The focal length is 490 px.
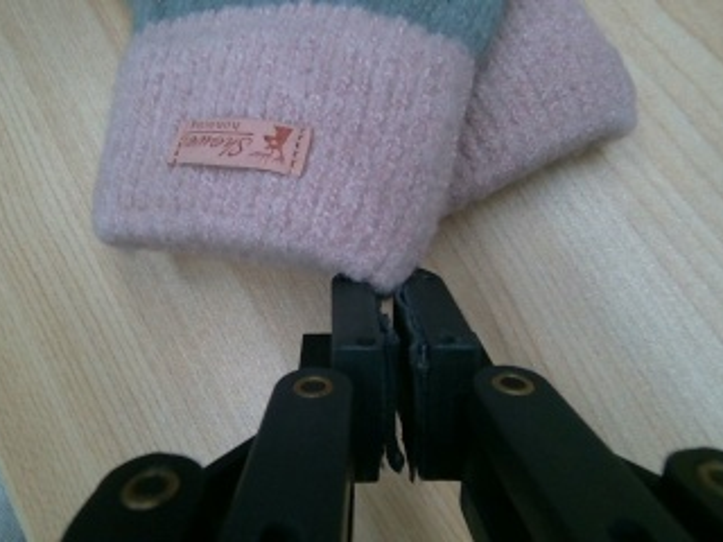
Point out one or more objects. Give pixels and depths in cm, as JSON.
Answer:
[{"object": "small sewn label", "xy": [242, 143], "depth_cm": 10.8}]

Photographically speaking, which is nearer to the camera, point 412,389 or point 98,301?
point 412,389

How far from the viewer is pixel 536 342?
0.119 m

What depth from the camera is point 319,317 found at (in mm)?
122

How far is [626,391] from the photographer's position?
116 mm

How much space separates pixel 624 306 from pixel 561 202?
0.029 metres

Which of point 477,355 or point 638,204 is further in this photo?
point 638,204

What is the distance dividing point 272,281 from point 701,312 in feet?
0.338

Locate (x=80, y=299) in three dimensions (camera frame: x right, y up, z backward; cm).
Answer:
(-7.5, -0.8, -12.8)

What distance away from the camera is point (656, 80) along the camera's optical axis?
0.414 ft

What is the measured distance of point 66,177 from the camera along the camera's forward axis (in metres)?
0.133

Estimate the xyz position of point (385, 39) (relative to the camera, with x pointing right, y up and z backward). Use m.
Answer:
(0.005, 0.052, -0.110)

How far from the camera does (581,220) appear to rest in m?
0.123

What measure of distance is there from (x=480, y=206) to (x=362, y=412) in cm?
6.9

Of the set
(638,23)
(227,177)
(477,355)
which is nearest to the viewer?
(477,355)

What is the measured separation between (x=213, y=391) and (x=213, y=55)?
0.081 metres

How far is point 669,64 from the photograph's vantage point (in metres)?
0.126

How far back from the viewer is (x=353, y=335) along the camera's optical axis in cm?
7.8
